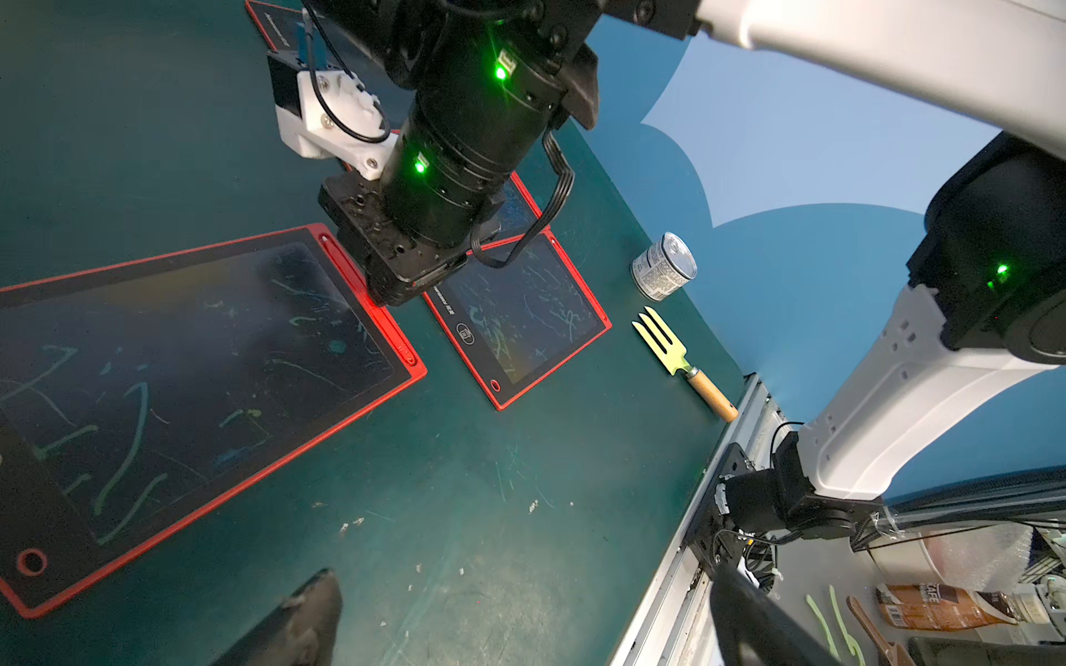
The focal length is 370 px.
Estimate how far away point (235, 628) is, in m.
0.186
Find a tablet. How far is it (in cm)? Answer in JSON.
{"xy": [519, 315], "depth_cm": 38.2}
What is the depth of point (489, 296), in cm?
36.9
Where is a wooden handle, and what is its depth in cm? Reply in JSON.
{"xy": [705, 387], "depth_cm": 50.8}
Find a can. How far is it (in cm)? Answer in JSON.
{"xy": [664, 267], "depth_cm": 51.3}
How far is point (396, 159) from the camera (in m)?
0.189
